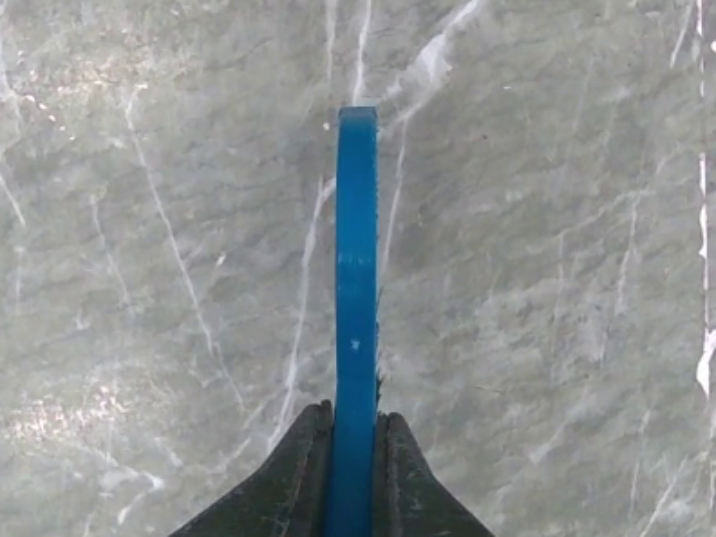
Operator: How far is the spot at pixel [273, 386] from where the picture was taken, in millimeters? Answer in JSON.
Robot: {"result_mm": 308}
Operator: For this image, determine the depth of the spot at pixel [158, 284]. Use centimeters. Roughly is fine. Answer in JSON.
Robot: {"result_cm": 29}
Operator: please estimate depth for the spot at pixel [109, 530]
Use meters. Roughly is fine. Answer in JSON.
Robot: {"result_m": 0.31}
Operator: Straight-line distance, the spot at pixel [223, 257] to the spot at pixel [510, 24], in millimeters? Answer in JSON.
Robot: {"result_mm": 140}
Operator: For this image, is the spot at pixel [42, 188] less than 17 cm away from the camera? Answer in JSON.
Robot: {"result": false}
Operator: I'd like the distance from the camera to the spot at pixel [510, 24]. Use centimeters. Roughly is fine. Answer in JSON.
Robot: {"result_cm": 30}
